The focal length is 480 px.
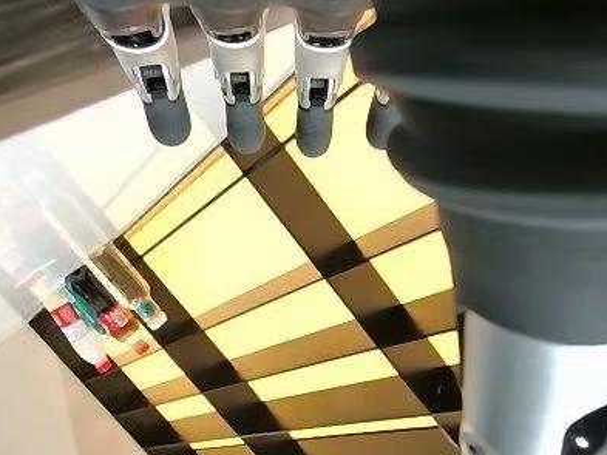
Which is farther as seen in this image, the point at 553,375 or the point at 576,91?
the point at 553,375

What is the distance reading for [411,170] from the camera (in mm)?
76

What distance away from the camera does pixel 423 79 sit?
0.216ft

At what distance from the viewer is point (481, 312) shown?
0.08 meters

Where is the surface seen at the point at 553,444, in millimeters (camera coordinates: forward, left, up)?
(89, -45, -40)

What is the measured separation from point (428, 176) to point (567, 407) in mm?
48

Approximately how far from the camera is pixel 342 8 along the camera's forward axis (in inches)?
3.90

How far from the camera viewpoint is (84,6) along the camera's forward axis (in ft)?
0.33

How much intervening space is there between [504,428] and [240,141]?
5.63 inches

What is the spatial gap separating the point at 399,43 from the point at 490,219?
0.090 ft

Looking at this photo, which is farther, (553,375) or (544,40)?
(553,375)

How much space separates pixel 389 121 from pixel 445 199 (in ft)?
0.27

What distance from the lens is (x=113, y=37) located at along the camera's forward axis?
0.12 meters

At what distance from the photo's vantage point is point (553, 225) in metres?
0.07

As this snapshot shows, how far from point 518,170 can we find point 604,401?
0.05 m

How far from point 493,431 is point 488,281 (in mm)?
35

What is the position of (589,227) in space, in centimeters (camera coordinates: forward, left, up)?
(6.3, -3.6, 0.0)

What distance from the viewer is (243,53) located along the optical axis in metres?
0.15

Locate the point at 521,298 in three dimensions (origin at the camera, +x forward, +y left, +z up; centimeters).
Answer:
(7.6, -3.3, -1.1)

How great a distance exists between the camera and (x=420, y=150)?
0.245 feet
